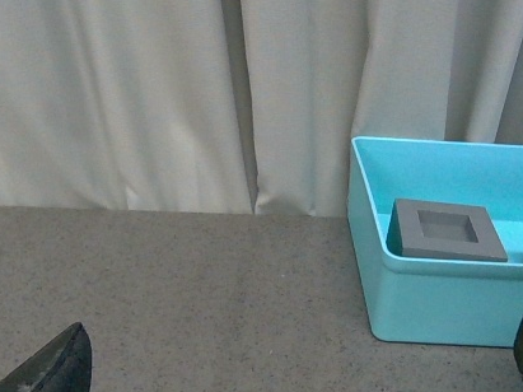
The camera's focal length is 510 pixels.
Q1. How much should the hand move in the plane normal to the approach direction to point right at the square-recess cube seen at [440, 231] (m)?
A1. 0.176 metres to the right and 0.169 metres down.

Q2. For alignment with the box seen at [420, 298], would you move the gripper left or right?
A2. Right.

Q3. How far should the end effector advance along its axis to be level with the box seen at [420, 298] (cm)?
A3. Around 26.7 centimetres.

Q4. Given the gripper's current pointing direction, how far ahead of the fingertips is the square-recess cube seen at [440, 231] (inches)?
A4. Around 13.8 inches.

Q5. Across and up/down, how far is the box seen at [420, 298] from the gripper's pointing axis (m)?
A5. 0.135 metres to the right and 0.188 metres down.

